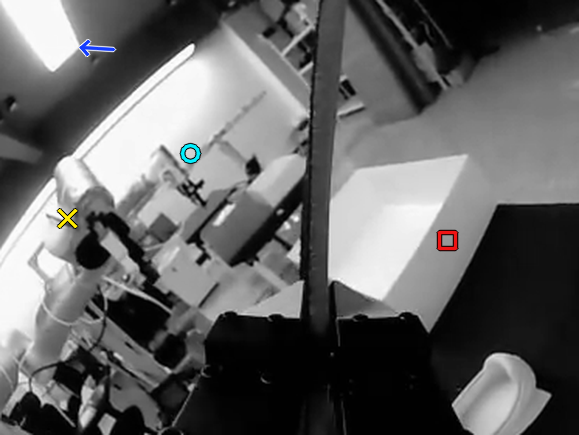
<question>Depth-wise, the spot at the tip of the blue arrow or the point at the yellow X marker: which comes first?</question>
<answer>Pretty sure it's the point at the yellow X marker.</answer>
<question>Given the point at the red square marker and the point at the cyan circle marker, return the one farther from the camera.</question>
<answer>I think the point at the cyan circle marker.</answer>
